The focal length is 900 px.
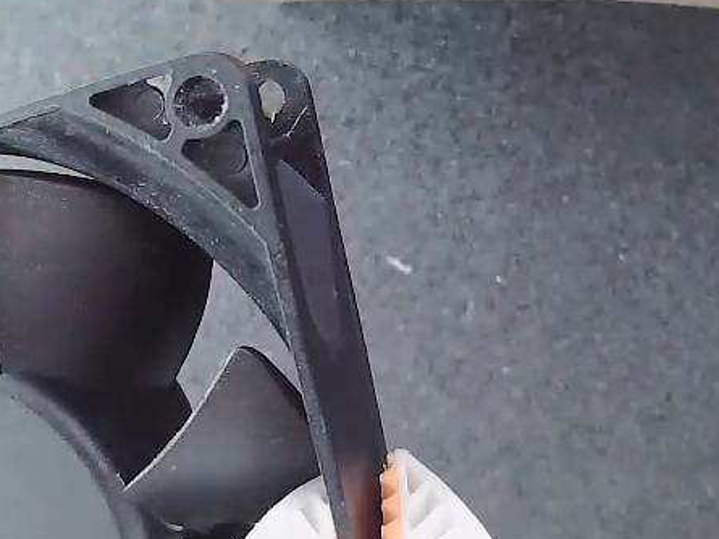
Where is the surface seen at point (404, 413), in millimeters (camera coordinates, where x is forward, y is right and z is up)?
(288, 15, -47)

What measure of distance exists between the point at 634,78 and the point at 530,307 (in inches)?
3.00

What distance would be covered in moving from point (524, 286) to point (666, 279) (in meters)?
0.044

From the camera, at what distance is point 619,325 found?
0.823 ft

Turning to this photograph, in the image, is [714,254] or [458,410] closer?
[714,254]

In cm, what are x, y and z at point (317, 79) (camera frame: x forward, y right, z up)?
(28.0, -1.3, 6.1)

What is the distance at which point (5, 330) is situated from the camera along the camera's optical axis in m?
0.125

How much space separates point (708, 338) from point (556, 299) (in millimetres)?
48

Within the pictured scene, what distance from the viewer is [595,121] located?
24.3 cm

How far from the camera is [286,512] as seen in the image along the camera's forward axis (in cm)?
12.6

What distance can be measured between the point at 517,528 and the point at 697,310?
0.309 ft

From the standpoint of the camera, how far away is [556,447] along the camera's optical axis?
267mm

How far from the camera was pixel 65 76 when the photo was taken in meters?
0.329

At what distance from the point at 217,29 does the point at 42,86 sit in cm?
9.1

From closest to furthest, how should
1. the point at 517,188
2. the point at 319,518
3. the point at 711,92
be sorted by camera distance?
the point at 319,518 → the point at 711,92 → the point at 517,188

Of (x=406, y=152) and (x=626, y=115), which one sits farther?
(x=406, y=152)

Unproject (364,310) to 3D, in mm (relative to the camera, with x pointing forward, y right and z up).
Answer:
(288, 2, -13)

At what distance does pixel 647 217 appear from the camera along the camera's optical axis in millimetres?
241

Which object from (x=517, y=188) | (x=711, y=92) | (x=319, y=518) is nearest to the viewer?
(x=319, y=518)

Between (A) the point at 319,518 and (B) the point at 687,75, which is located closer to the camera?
(A) the point at 319,518

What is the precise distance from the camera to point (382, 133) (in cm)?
27.4

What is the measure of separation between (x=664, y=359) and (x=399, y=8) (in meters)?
0.132

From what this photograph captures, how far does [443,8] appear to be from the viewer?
0.257 meters
